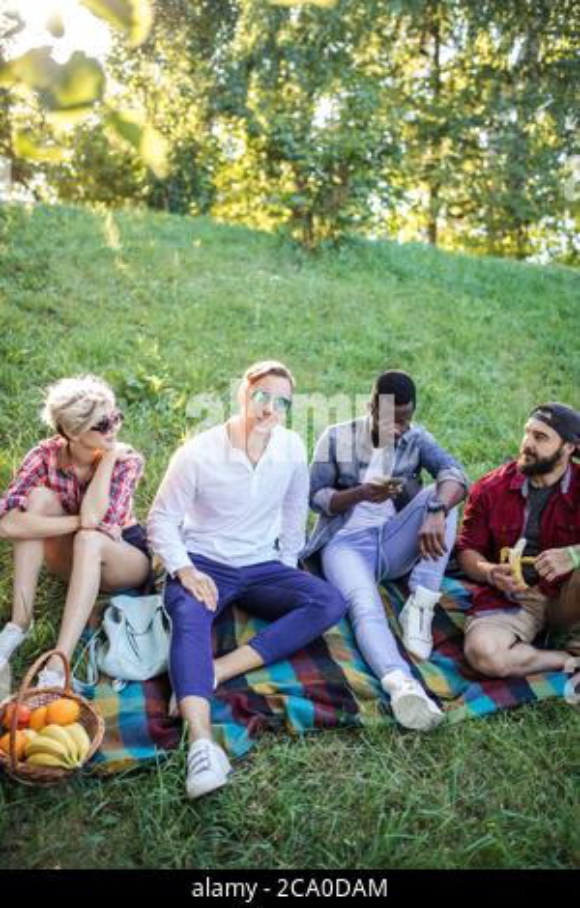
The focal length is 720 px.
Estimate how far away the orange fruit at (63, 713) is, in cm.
267.1
